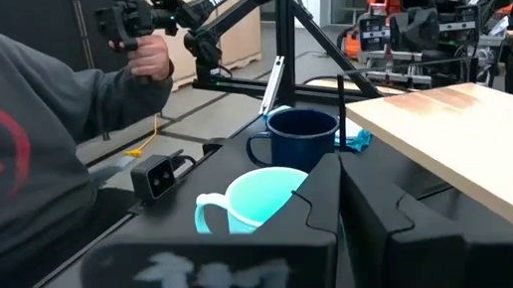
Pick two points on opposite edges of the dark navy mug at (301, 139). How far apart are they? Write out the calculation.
Physical size ~ 10.8 cm
Endpoints: (256, 134), (333, 144)
Size in the image = sqrt((333 - 256)**2 + (144 - 134)**2) = 78 px
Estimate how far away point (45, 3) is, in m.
1.917
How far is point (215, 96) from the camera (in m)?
3.352
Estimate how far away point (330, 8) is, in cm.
469.7
